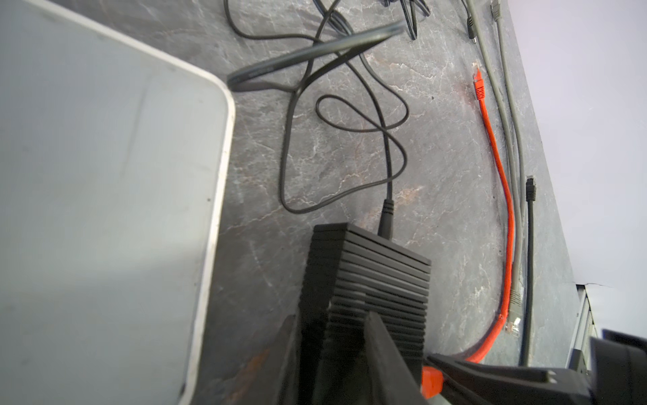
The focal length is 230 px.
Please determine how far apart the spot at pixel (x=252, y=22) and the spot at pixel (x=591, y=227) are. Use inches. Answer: 28.2in
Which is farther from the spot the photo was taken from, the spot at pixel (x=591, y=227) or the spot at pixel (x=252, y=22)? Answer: the spot at pixel (x=591, y=227)
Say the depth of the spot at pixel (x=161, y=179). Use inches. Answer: 2.7in
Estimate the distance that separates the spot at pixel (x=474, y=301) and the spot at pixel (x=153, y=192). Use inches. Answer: 10.0in
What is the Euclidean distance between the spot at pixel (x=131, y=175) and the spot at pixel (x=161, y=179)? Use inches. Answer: 0.3in
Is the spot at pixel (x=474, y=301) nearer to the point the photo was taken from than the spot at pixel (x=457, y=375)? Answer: no
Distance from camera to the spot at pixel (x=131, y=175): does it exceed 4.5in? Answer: no
